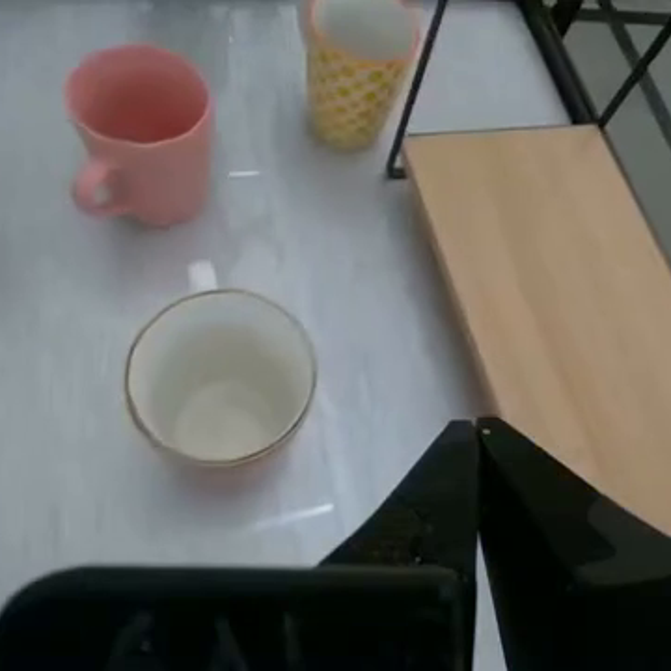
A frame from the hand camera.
> Rejecting the object shown higher in the frame, which of the yellow patterned mug seen at x=364, y=30 or the whitish coffee mug seen at x=187, y=353 would be chosen?
The whitish coffee mug.
> Nudging the orange mug seen at x=136, y=92 so it sits further from the image's vertical centre line means moving it which way, right or left?
Left.
> Which edge of the orange mug seen at x=136, y=92, left or right as the camera sees it, should a person grab to hold it at the end farthest from the gripper?
Left.
> Which direction, right or left, in the camera's frame, would you tell someone to slide the gripper so it sits level with the yellow patterned mug seen at x=364, y=30 side to side?
Left.
> Plotting raw top-origin pixel (x, y) centers on a standard y-up chart, which point sits nearer the chart's bottom, the orange mug seen at x=136, y=92 or the whitish coffee mug seen at x=187, y=353?
The orange mug.
> To push the yellow patterned mug seen at x=364, y=30 away from the gripper, which side of it should your hand go on, right or left, as seen from the camera?
Right.
